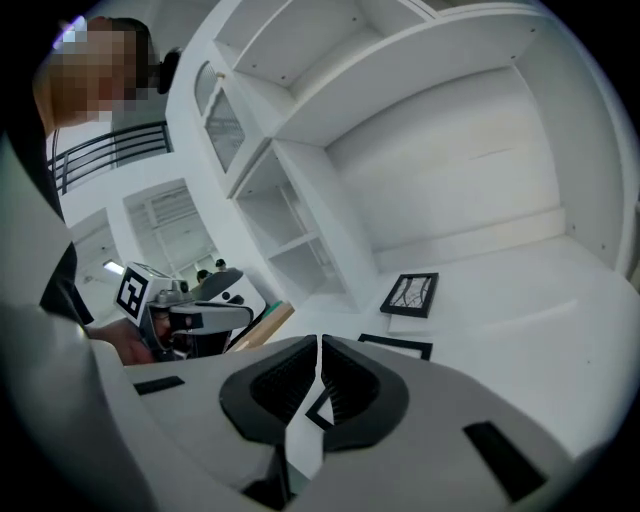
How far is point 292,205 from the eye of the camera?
0.647 meters

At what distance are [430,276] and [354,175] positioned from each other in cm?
39.4

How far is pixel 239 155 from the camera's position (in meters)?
0.339

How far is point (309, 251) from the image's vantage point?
68.2 cm

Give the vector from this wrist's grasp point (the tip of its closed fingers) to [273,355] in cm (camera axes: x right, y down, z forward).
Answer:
(-2.0, 0.2, -3.2)

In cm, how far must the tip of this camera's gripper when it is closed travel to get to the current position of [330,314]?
38.7

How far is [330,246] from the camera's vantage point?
363 mm

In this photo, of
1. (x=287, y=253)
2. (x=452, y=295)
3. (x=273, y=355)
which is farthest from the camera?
(x=287, y=253)

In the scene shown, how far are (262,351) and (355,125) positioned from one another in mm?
572

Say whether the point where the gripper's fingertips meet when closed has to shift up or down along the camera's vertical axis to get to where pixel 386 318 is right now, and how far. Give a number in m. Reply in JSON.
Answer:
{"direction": "down", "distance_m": 0.097}

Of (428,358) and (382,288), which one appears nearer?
(428,358)

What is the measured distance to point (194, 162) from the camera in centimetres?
98.4

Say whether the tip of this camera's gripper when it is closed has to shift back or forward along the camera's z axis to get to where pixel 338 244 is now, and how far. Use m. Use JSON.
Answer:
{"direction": "forward", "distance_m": 0.282}

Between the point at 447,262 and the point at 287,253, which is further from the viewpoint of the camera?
the point at 287,253

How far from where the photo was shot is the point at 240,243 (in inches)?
42.08

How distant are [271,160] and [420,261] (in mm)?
555

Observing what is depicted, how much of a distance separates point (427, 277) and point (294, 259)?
47.4 cm

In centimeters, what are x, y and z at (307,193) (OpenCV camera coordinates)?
(-3.0, -15.2, 33.9)

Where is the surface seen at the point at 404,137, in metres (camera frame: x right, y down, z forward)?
(0.242, -0.346, 0.330)

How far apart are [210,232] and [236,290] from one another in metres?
0.916

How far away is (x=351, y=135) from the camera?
40.3 cm

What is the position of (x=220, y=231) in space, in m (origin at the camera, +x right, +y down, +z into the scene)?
(-0.907, -0.241, 1.214)

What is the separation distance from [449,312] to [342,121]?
1.749ft

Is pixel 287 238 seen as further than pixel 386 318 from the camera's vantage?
Yes

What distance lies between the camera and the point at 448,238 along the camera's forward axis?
380 millimetres

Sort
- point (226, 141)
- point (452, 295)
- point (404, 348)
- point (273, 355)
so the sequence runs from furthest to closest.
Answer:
point (226, 141) > point (452, 295) > point (404, 348) > point (273, 355)

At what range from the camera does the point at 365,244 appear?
1.697 feet
